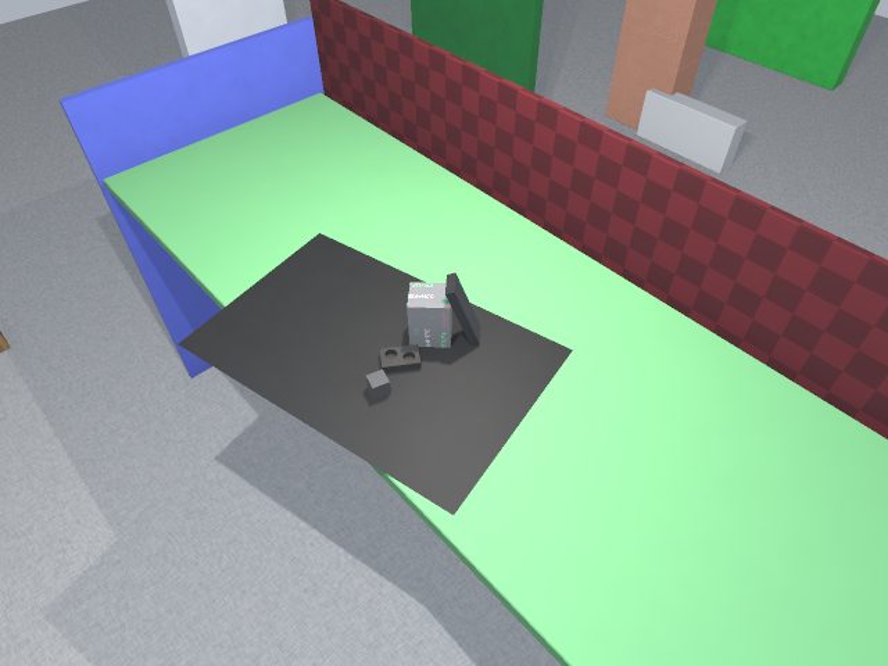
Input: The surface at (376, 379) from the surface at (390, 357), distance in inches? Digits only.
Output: 3
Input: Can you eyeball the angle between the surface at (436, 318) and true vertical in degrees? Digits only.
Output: 0
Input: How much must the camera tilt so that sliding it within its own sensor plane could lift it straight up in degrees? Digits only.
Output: 47
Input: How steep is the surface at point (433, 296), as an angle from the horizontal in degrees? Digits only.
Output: 0
